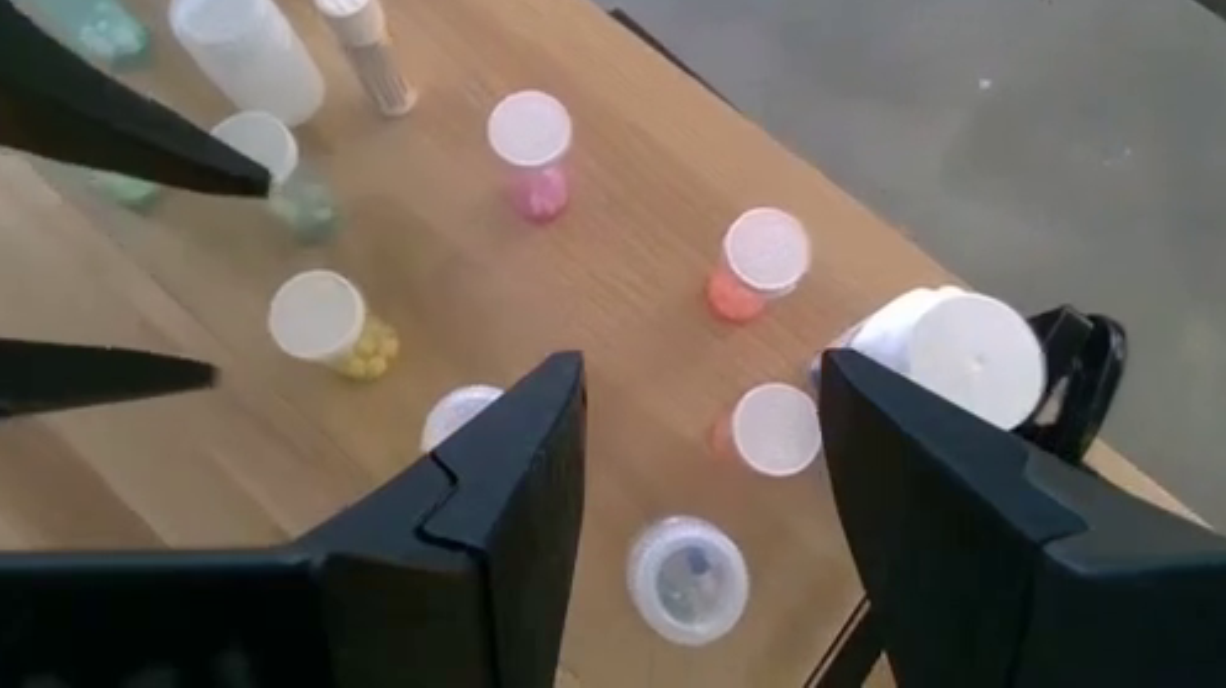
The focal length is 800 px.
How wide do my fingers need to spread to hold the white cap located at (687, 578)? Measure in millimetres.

34 millimetres.

